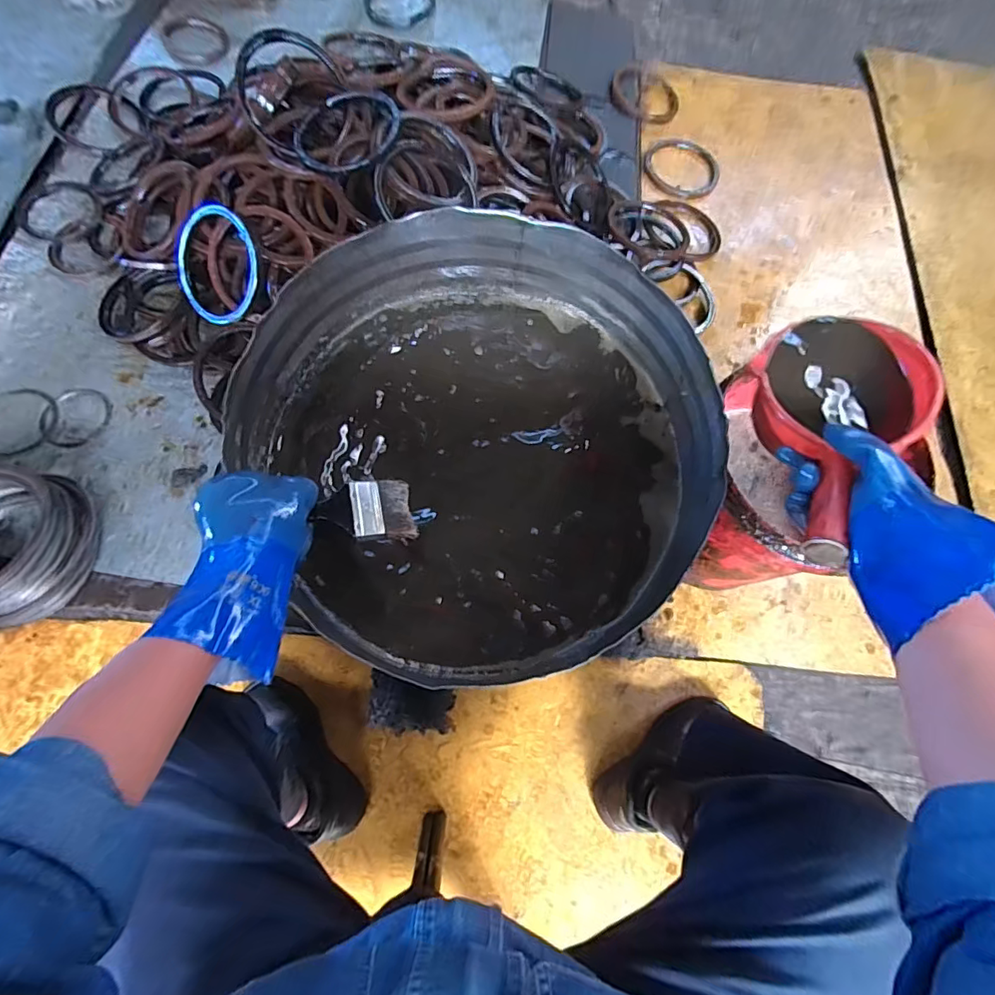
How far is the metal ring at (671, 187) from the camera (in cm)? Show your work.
Opposite edges: (641, 169), (719, 169)
Real span: about 20.5 cm
Span in the image = 719 - 641 = 78 px
Focal length: about 500 px
Depth = focal length * real span / span in the image = 500 * 20.5 / 78 = 131.4 cm
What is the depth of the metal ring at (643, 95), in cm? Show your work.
Opposite edges: (611, 78), (677, 113)
Real span: about 20.2 cm
Span in the image = sqrt((677 - 611)^2 + (113 - 78)^2) = 75 px
Depth = focal length * real span / span in the image = 500 * 20.2 / 75 = 134.7 cm
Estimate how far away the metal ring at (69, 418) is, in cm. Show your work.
Opposite edges: (40, 417), (112, 417)
Real span: about 14.7 cm
Span in the image = 112 - 40 = 72 px
Depth = focal length * real span / span in the image = 500 * 14.7 / 72 = 102.1 cm
